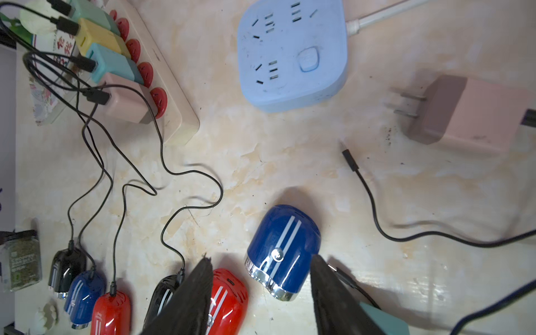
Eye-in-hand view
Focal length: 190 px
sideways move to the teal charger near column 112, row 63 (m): 0.167 to the left
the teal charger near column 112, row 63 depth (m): 0.209
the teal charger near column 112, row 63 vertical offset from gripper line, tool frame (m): 0.085 up
